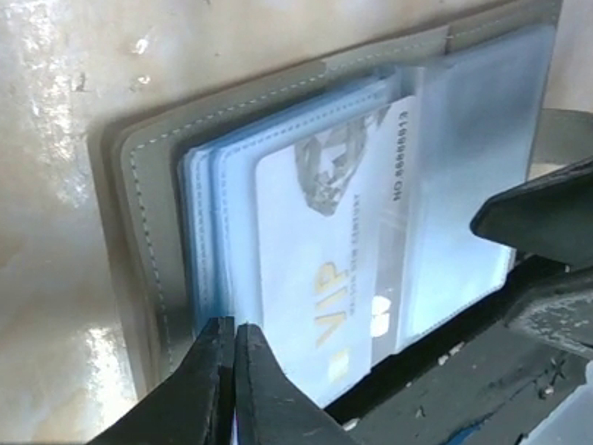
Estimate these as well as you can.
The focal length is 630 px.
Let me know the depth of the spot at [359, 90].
The camera is 6.0 inches from the spot at [359, 90].
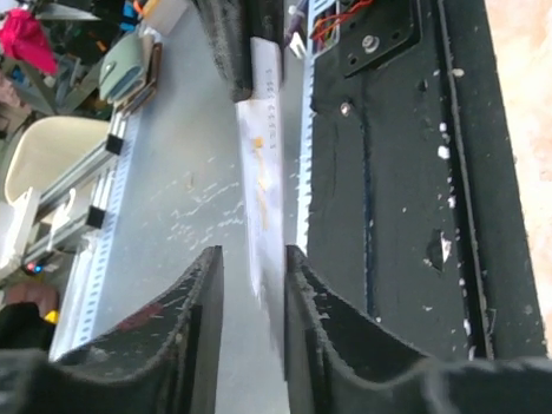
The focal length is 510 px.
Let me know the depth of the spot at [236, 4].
The camera is 4.4 inches from the spot at [236, 4].
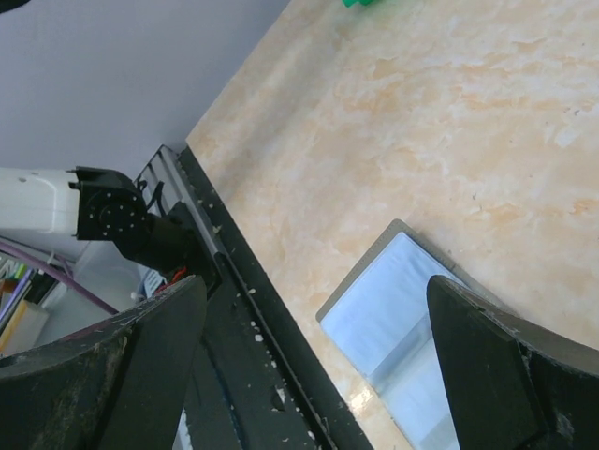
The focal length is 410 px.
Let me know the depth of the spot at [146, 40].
The camera is 26.3 inches from the spot at [146, 40].
